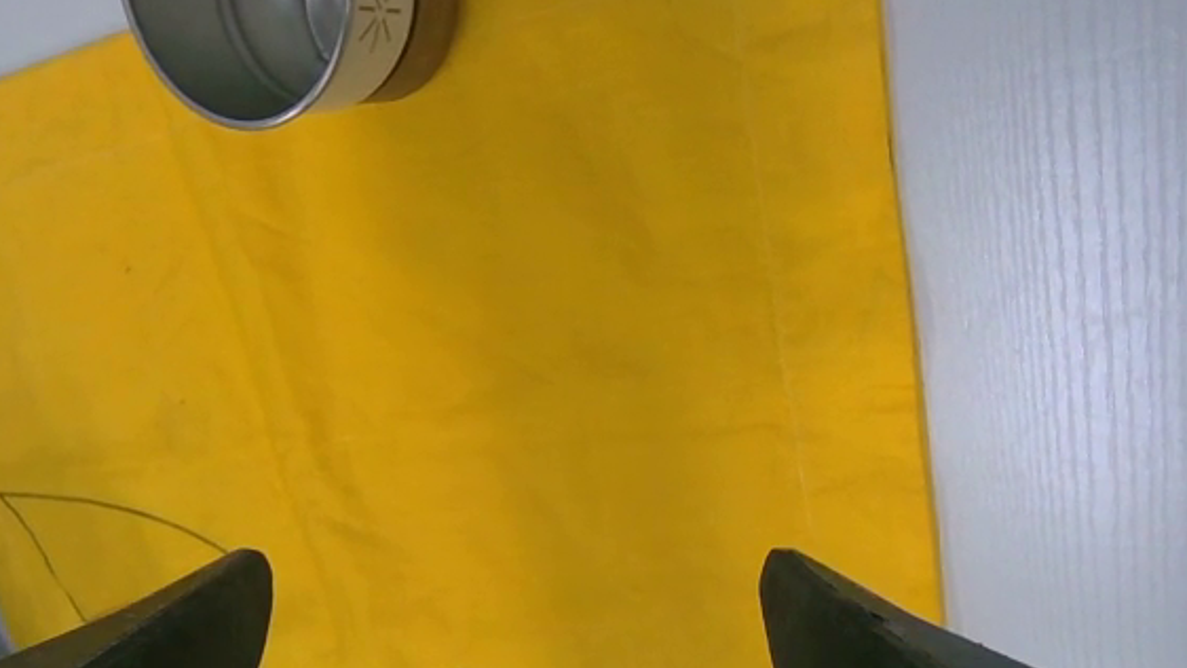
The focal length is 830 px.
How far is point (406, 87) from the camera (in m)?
0.29
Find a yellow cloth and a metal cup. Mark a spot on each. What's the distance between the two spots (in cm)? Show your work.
Yellow cloth: pixel (518, 345), depth ~ 32.6 cm
Metal cup: pixel (265, 28), depth ~ 27.3 cm
Gap across the image ~ 13.0 cm
Depth gap = 32.6 - 27.3 = 5.3 cm
Distance = sqrt(gap across the image**2 + depth gap**2) = sqrt(13.0**2 + 5.3**2) = 14.0 cm
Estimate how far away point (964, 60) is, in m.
0.24
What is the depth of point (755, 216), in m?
0.28
